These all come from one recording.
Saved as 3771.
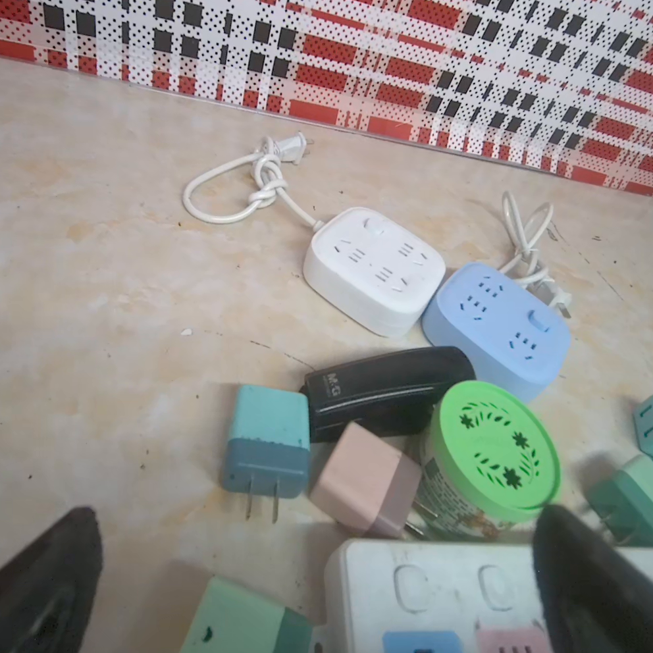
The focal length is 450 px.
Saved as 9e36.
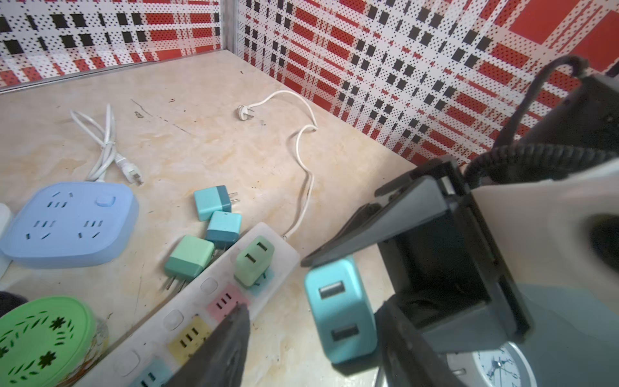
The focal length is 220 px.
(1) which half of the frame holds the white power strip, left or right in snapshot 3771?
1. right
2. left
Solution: 1. right
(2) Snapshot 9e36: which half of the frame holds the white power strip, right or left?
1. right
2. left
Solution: 2. left
